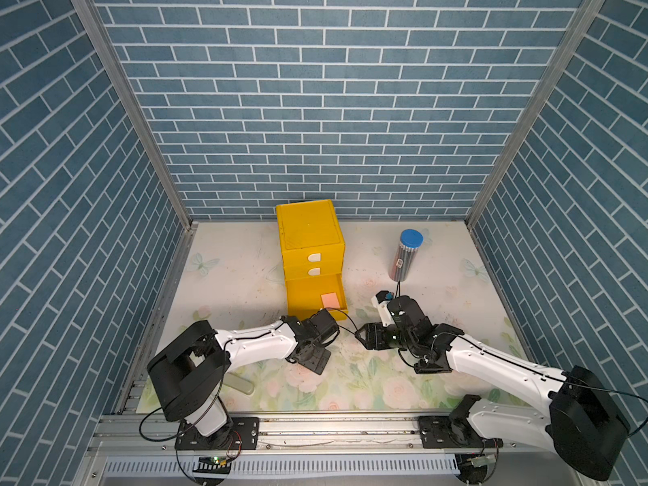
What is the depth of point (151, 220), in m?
1.01
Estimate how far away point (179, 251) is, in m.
1.20
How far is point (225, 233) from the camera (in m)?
1.20
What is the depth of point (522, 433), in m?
0.53
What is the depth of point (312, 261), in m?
0.89
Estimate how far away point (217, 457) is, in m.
0.73
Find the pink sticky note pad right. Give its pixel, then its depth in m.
(331, 299), 0.984 m
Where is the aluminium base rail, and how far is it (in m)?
(382, 448), 0.743 m
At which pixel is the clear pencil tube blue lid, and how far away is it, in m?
(411, 239), 0.919 m
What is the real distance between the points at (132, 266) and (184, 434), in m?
0.50
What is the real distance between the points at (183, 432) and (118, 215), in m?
0.61
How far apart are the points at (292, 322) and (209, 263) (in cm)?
57.6
